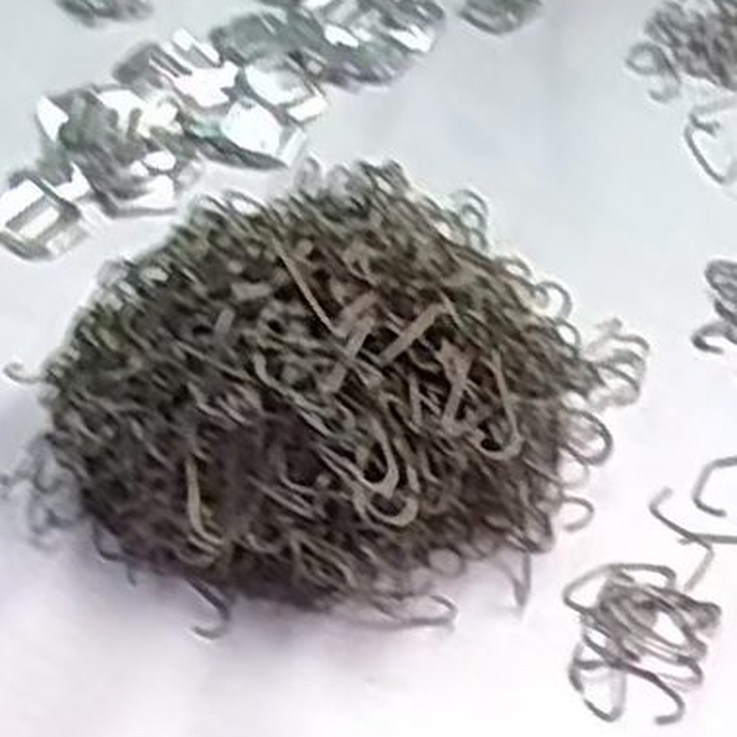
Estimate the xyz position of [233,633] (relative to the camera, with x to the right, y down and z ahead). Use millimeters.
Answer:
(-43, 85, 433)

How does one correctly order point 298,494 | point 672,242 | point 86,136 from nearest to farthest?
1. point 298,494
2. point 672,242
3. point 86,136

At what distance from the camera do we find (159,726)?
411 mm

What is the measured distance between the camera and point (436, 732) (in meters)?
0.401

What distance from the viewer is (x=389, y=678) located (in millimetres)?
417

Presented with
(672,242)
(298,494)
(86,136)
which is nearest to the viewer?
(298,494)

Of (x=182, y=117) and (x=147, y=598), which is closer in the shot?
(x=147, y=598)

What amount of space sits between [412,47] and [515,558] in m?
0.317

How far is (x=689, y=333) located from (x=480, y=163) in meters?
0.142

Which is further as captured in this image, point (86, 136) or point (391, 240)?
point (86, 136)

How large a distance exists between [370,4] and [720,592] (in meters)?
0.380

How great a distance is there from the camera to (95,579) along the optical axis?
452mm

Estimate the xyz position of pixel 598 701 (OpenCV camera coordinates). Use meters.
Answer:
(0.072, 0.104, 0.405)

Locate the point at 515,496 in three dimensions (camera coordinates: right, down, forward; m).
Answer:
(0.049, 0.043, 0.439)

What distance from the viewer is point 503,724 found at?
1.315 feet

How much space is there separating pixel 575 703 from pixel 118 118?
0.354 m

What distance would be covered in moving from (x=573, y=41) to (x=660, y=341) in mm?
218

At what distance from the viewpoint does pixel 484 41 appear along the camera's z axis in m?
0.676

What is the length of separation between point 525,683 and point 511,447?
0.244 ft

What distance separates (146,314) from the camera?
0.438 m

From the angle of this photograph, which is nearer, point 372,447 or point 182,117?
point 372,447

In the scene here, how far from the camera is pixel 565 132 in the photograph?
623 millimetres

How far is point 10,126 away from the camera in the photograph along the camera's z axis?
0.631 metres
